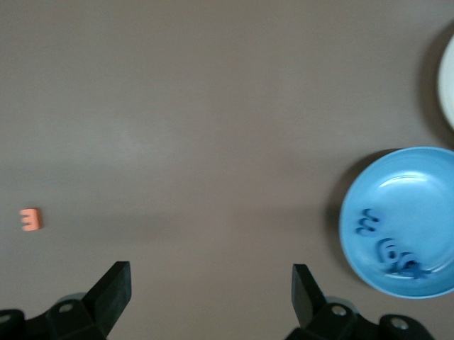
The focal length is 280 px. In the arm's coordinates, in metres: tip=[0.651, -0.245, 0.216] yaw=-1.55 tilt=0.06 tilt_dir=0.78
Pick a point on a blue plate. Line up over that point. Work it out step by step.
Blue plate: pixel (398, 212)
Spot straight below the gripper: (228, 210)
Gap right in the picture ≈ 0.231 m
Gap up in the picture ≈ -0.004 m
Picture right, in the arm's axes = (cos(yaw), sin(yaw)) = (cos(-1.55), sin(-1.55)) = (0.021, -1.000)
Picture up, in the arm's axes = (-sin(yaw), cos(yaw)) = (1.000, 0.021)
Move = gap right · picture right + gap up · picture up = 0.231 · (0.021, -1.000) + (-0.004) · (1.000, 0.021) = (0.001, -0.231) m
Target = tip + move = (0.651, -0.245) + (0.001, -0.231) = (0.652, -0.476) m
Length of the move = √(0.001² + (-0.231)²) = 0.231 m
Already lined up (within 0.02 m)? 0.231 ≥ 0.02, so no
